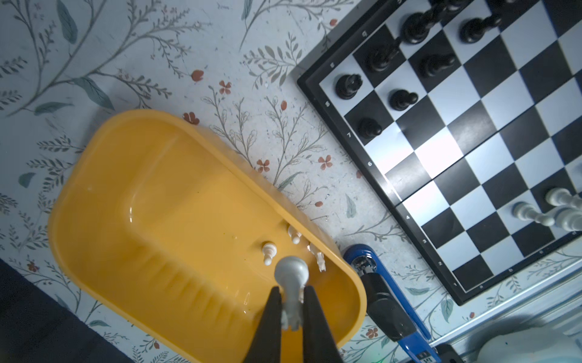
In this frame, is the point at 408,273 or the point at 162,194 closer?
the point at 162,194

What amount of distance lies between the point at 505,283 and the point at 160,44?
430 millimetres

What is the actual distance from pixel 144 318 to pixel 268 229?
0.131m

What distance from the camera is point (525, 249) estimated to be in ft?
0.671

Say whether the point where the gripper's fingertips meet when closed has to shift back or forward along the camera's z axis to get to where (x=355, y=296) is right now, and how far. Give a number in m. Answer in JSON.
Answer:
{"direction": "forward", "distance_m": 0.078}

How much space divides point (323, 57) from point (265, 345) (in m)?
0.180

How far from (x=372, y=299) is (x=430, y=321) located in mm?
145

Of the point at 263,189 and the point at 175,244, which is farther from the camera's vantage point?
the point at 175,244

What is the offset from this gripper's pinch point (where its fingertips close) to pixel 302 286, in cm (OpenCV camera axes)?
(0.6, -0.2, 0.6)

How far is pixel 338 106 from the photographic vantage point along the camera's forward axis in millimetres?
175

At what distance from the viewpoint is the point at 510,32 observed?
0.518ft

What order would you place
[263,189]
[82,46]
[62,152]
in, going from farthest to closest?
[62,152]
[82,46]
[263,189]

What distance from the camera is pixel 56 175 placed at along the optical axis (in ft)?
0.703

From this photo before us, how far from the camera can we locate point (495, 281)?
216 millimetres

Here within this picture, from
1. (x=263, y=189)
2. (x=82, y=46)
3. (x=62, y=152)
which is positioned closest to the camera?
(x=263, y=189)

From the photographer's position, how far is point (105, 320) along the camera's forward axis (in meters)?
0.264

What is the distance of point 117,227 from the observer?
208 mm

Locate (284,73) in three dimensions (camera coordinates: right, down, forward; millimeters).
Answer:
(-6, -91, 184)

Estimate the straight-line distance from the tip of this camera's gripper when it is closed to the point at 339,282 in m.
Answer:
0.126

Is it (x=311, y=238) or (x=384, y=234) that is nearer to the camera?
(x=311, y=238)

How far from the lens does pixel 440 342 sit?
0.858ft

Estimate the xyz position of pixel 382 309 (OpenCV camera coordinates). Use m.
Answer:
(0.079, 0.103, 0.176)

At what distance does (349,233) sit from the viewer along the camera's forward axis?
0.223 meters

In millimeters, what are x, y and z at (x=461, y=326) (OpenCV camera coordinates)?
(211, 168, 253)

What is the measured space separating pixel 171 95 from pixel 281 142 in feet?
0.361

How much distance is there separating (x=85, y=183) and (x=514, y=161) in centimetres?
35.6

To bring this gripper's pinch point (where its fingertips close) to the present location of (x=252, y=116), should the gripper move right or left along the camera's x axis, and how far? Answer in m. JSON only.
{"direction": "left", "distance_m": 0.036}
